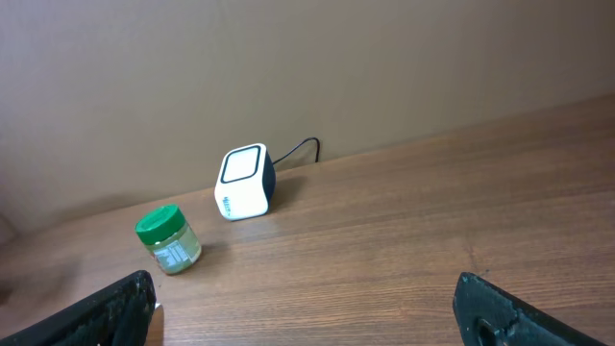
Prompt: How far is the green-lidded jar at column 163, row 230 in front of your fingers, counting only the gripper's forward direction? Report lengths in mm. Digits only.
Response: 281

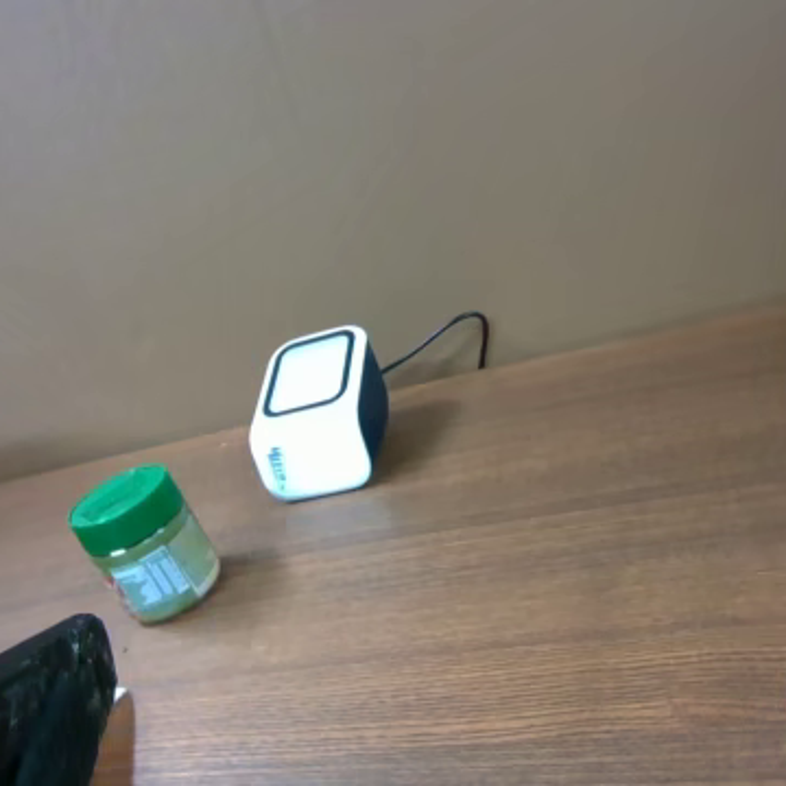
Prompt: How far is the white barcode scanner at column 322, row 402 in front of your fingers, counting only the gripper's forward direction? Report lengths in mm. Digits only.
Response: 400

